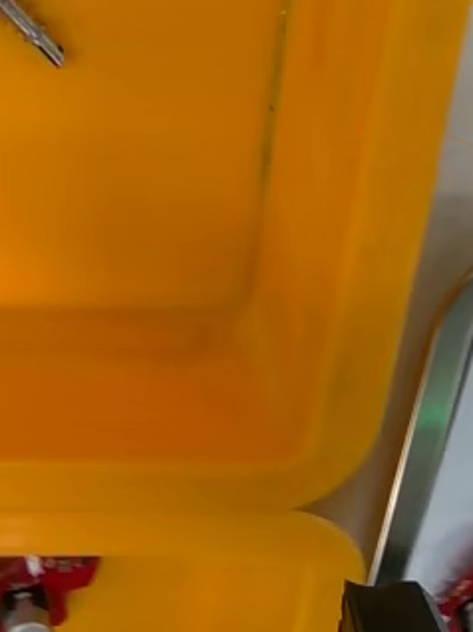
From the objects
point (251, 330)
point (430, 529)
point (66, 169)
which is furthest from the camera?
point (430, 529)

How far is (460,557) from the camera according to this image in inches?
12.61

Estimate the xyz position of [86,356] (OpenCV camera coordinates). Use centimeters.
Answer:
(-4.3, 1.2, 22.4)

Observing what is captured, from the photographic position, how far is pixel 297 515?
206 mm

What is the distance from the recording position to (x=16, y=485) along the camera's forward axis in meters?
0.188

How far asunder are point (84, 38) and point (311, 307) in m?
0.092

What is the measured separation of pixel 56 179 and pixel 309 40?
0.262ft

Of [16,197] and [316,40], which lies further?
[16,197]

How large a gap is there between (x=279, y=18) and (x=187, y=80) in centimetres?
2.9

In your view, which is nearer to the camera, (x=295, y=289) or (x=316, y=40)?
(x=316, y=40)

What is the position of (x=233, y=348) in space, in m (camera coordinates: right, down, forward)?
(-0.001, 0.009, 0.235)

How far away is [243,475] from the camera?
19.7 centimetres

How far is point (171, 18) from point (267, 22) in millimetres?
26

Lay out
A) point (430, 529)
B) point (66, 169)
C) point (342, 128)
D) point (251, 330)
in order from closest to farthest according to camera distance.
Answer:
point (342, 128), point (66, 169), point (251, 330), point (430, 529)

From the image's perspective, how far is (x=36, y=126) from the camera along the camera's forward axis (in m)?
0.209

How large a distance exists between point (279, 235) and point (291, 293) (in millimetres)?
19

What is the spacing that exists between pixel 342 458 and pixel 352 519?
0.112m

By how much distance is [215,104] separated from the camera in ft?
0.702

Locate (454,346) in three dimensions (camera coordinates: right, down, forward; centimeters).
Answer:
(6.3, 0.8, 23.5)

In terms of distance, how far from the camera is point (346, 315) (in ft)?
0.581

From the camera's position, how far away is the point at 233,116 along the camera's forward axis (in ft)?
0.711

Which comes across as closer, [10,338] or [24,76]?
[24,76]

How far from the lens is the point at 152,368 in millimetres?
223
